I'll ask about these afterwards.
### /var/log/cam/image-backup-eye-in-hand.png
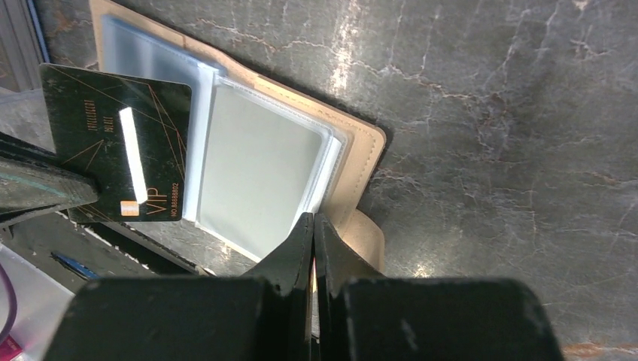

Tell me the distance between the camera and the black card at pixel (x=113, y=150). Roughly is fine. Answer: Roughly 0.15 m from the viewpoint.
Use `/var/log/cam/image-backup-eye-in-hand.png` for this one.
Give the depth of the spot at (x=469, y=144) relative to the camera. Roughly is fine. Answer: 0.12 m or so.
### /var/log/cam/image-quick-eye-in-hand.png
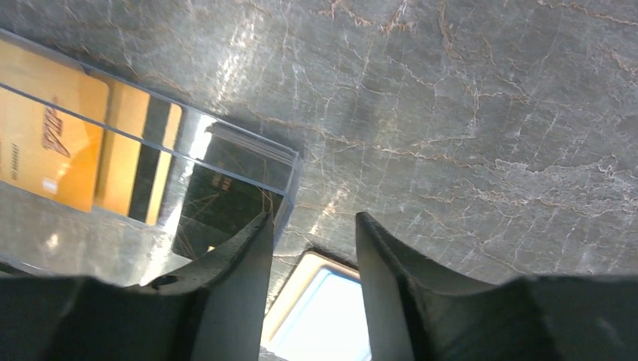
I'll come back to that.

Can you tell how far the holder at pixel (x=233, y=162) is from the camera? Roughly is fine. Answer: Its depth is about 0.20 m.
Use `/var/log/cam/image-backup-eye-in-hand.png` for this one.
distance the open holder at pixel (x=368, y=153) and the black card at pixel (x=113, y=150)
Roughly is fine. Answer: About 0.12 m, straight-line.
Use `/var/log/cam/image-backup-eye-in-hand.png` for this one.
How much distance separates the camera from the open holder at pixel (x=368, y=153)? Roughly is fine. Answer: Depth: 0.13 m.
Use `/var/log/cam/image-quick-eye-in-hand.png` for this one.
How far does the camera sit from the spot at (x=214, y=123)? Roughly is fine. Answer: Depth: 0.20 m.
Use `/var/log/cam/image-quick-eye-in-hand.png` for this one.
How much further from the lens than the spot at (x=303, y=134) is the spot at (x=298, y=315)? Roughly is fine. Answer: About 0.05 m further away.
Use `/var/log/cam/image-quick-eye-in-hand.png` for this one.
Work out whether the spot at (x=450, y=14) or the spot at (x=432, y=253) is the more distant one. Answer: I'd go with the spot at (x=432, y=253).
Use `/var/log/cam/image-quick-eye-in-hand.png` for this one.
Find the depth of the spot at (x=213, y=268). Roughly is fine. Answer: It's roughly 0.08 m from the lens.
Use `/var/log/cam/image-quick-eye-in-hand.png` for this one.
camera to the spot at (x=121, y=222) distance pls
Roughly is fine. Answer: It's roughly 0.23 m from the lens.
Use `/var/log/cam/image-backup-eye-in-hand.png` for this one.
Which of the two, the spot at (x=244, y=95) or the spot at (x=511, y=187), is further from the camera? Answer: Probably the spot at (x=244, y=95).
